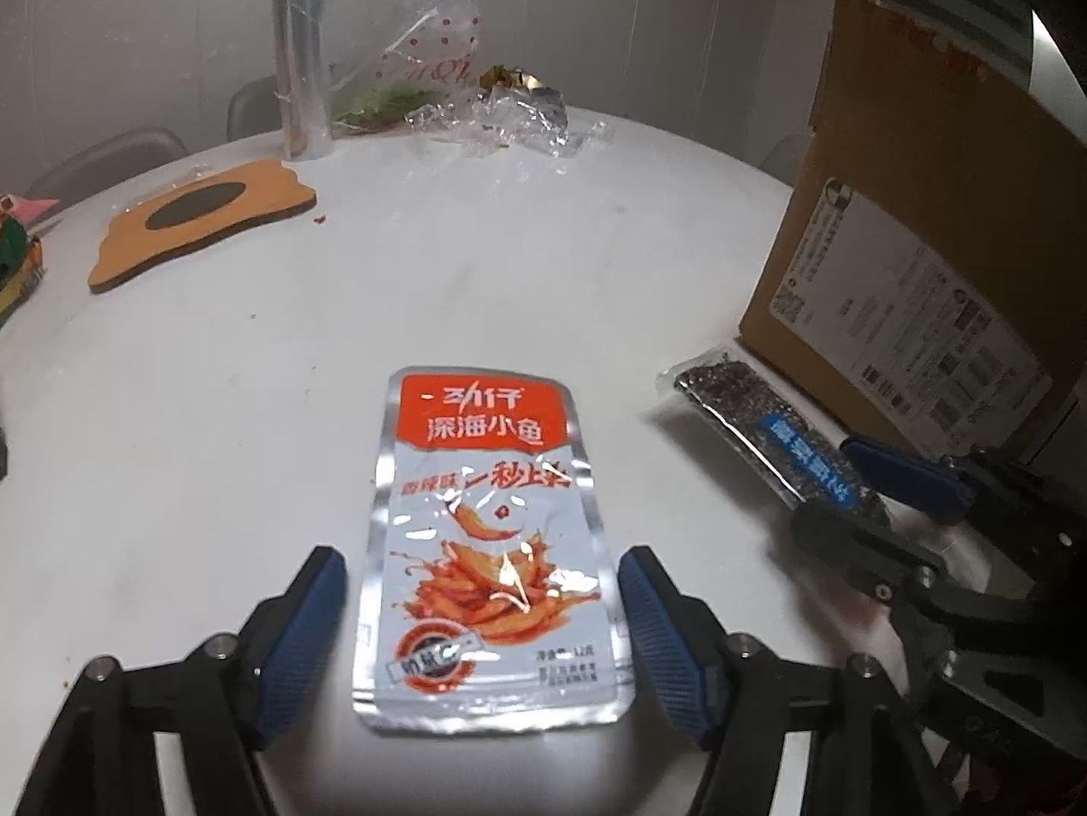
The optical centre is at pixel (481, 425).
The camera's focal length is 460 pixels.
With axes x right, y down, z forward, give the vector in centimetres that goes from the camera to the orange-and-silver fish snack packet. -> (0.2, 3.7, 12.3)
